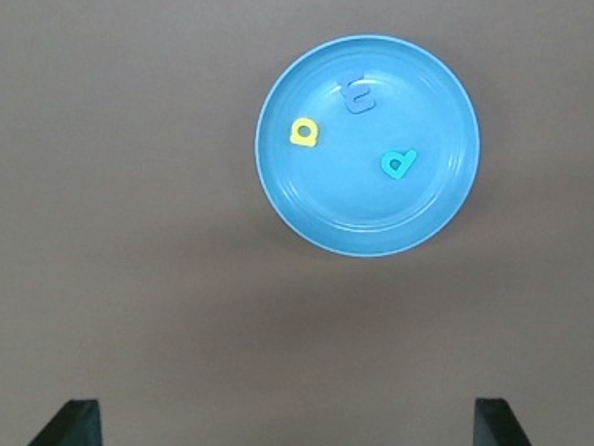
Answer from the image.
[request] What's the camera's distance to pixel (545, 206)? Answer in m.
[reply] 0.581
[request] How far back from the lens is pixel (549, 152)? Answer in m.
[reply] 0.569
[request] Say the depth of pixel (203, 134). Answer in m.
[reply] 0.582
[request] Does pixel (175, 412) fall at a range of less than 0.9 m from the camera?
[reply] yes
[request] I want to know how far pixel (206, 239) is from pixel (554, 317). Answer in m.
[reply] 0.343
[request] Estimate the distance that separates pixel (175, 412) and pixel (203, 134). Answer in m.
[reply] 0.280
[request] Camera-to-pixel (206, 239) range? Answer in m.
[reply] 0.606
